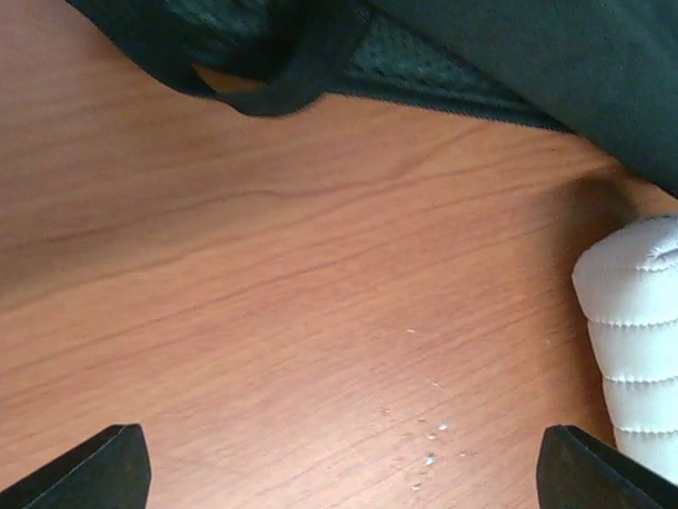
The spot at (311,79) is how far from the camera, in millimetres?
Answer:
Approx. 167 mm.
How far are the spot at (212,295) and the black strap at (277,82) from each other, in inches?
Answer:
Approx. 3.0 in.
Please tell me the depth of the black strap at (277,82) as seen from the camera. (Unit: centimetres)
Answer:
Approx. 15.7 cm.
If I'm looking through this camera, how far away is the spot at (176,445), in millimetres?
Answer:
Approx. 173 mm.
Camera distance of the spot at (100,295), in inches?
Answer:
Approx. 6.6 in.
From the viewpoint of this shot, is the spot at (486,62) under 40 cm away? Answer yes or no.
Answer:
Yes.
